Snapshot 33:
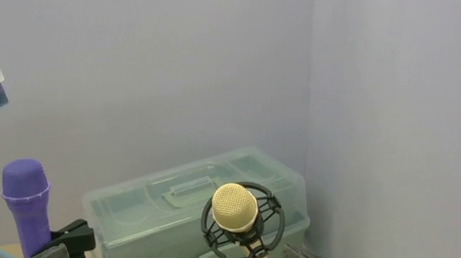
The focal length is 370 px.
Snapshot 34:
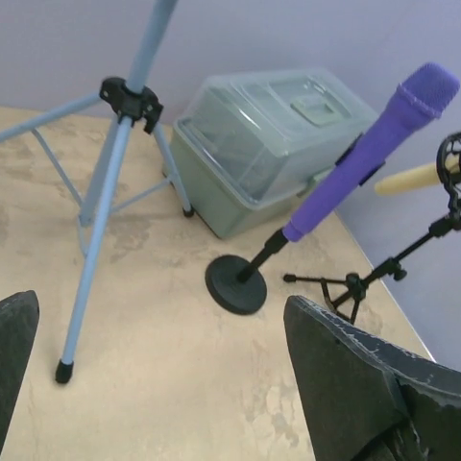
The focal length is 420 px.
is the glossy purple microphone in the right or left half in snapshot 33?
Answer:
Left.
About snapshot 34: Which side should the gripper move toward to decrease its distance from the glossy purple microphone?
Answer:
Right.
